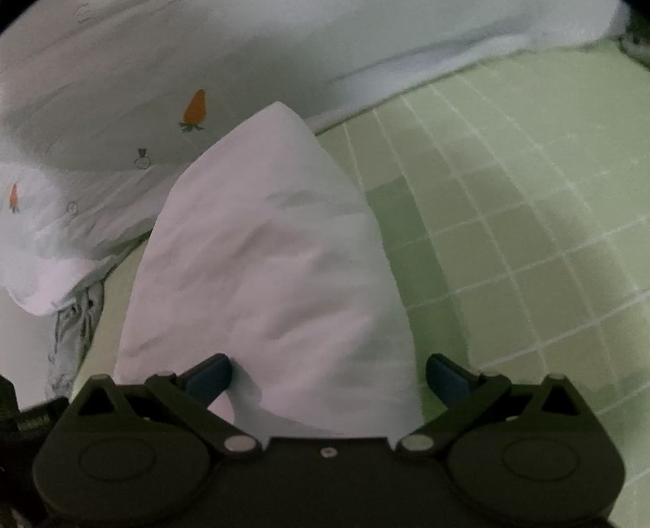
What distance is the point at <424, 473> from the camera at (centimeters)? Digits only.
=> 4.5
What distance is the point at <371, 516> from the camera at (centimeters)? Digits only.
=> 3.6
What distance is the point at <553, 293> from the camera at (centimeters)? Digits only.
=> 12.6
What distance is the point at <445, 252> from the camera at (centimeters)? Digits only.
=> 17.4
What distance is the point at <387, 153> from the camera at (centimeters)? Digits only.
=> 25.4
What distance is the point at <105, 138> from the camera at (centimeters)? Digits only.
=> 22.8
